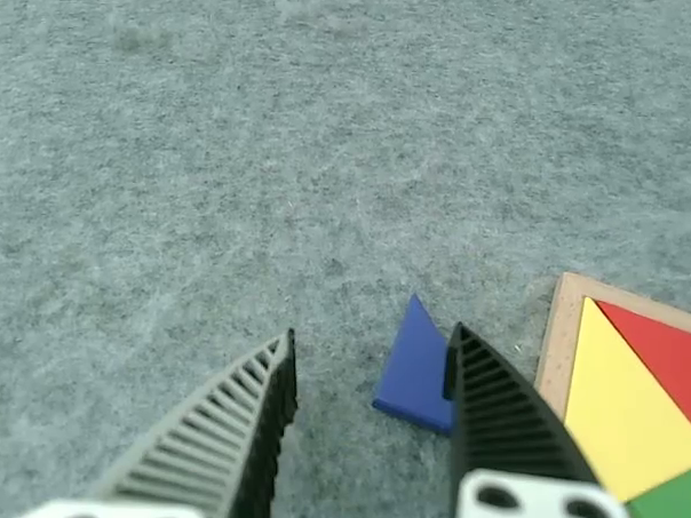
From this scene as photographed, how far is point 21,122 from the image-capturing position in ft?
0.77

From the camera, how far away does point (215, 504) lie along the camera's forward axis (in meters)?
0.08

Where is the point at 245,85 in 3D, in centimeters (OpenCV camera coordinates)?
(-5.1, -8.9, 26.5)

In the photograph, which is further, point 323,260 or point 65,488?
point 323,260

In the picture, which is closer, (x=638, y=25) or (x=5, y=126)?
(x=5, y=126)

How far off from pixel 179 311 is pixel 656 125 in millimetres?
251

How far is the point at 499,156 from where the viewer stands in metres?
0.25

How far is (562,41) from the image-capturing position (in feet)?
1.00

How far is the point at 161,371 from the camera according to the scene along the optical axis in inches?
7.00

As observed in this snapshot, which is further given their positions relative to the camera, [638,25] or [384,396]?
[638,25]

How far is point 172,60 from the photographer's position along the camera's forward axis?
0.886 feet

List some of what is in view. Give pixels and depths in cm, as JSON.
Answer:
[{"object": "dark blue triangle", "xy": [418, 368], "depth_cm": 17.4}]

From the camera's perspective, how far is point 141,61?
0.875 feet

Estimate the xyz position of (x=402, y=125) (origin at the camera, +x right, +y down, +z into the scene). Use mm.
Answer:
(28, -66, 256)

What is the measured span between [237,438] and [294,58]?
0.761ft

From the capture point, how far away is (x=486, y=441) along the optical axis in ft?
0.30

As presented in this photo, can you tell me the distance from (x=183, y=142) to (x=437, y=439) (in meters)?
0.17

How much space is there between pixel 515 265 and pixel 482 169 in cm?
5.3
